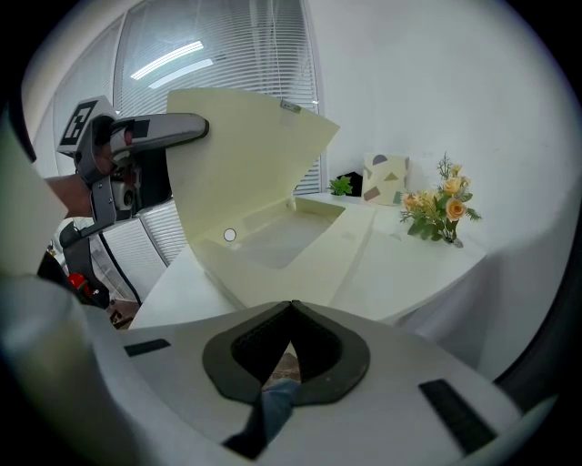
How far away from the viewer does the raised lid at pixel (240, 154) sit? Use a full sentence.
The estimated depth of the raised lid at pixel (240, 154) from the camera is 179 mm.
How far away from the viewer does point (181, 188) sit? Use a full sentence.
The estimated depth of point (181, 188) from the camera is 142 mm.
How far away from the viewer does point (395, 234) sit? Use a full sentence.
The estimated depth of point (395, 234) from the camera is 286 mm.
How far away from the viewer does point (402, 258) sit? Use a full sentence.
The estimated depth of point (402, 258) from the camera is 215 mm.
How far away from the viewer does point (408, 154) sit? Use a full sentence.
The estimated depth of point (408, 154) from the camera is 391 mm.
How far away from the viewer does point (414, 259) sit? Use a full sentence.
The estimated depth of point (414, 259) from the camera is 205 mm.
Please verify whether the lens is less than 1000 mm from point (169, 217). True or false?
true
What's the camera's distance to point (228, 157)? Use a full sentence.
The distance from the camera to point (228, 157) comes out to 168 mm.
